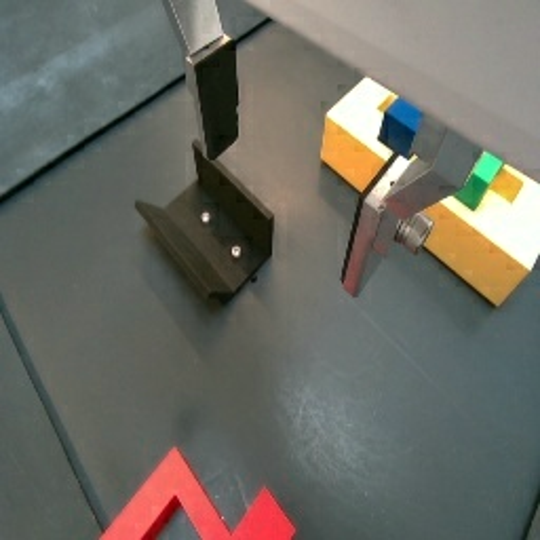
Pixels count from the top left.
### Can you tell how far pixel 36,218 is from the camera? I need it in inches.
Roughly 15.0 inches.

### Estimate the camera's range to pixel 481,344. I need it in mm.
The depth is 316 millimeters.

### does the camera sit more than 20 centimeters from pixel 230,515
Yes.

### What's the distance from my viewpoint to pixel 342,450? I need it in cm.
It's 27.5 centimeters away.

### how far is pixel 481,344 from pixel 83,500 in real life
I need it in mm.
Somewhere around 364 millimeters.

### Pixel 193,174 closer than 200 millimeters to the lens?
No.

